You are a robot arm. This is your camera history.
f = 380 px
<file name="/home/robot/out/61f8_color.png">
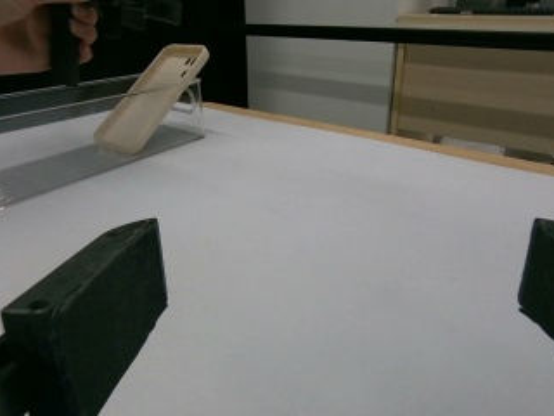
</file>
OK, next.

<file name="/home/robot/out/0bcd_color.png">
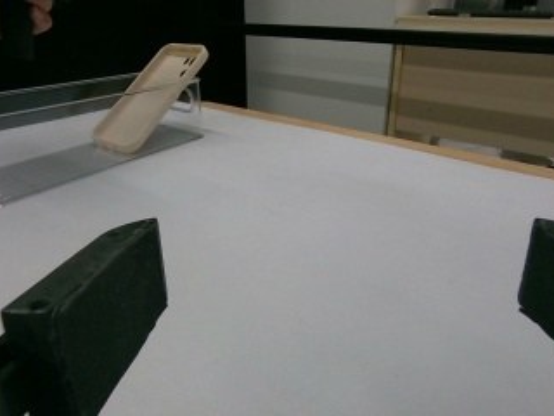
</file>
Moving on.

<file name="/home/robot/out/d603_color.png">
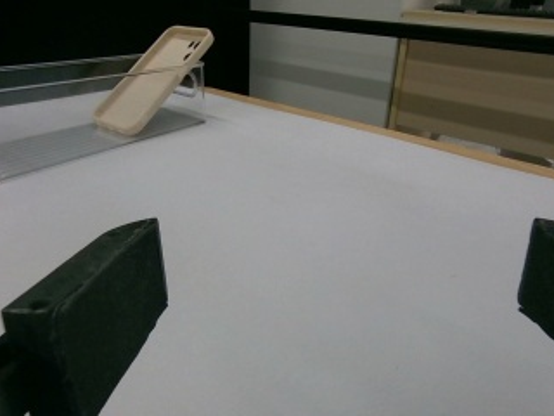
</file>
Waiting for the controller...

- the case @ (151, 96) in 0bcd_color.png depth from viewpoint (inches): 17.2
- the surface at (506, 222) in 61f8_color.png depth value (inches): 11.2
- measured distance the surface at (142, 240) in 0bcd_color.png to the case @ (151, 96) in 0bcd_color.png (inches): 15.6
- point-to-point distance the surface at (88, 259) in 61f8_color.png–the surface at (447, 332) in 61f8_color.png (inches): 7.1
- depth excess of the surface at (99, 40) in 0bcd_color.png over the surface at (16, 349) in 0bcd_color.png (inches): 41.7
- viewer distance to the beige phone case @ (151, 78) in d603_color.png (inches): 16.8
